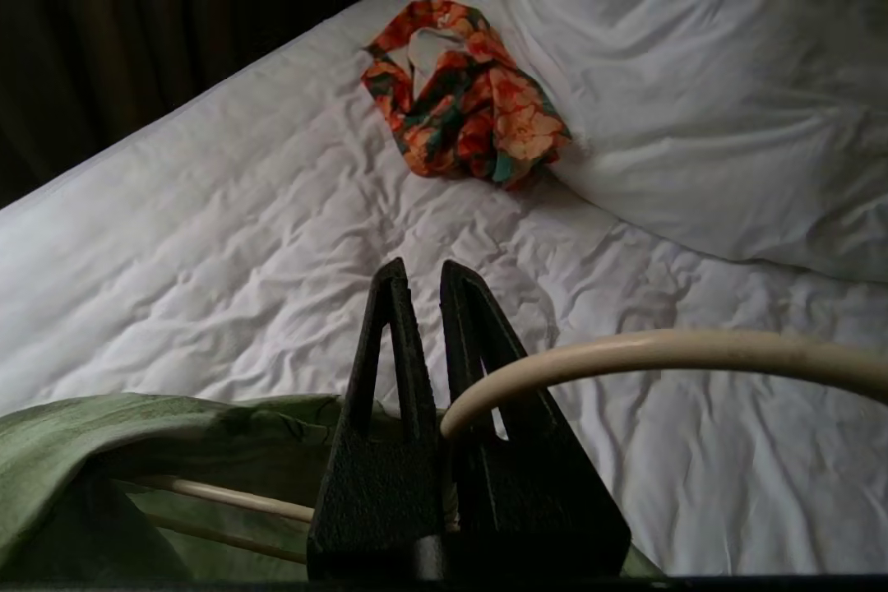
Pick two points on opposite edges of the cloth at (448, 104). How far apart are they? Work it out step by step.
True size ≈ 21.6 cm
Edges: (395, 139), (512, 62)
Size in the image = √((512 − 395)² + (139 − 62)²) = 140 px
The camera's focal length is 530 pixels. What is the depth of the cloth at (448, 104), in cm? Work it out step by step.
Depth = focal length × true size ÷ size in the image = 530 × 21.6 ÷ 140 = 81.8 cm
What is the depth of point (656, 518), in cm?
53.6
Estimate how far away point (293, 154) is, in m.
0.820
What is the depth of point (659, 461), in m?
0.574
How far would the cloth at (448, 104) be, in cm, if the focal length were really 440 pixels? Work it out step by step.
Depth = focal length × true size ÷ size in the image = 440 × 21.6 ÷ 140 = 67.9 cm
